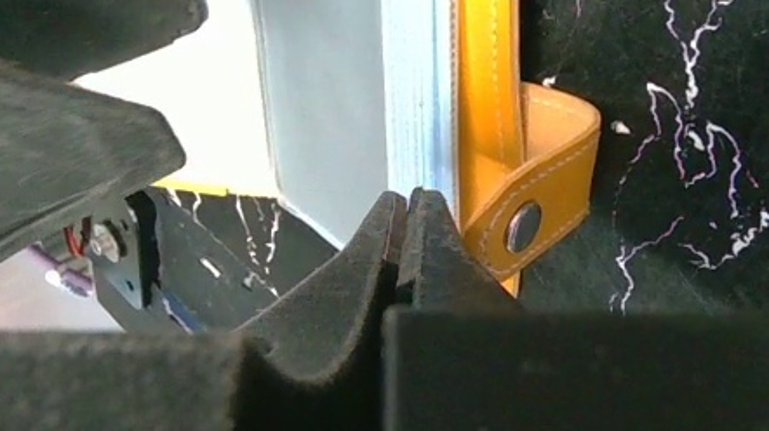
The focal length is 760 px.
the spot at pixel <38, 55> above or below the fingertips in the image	above
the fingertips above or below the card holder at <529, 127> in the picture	below
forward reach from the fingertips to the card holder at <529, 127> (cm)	1.5
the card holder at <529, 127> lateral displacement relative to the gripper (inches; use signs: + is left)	-1.0
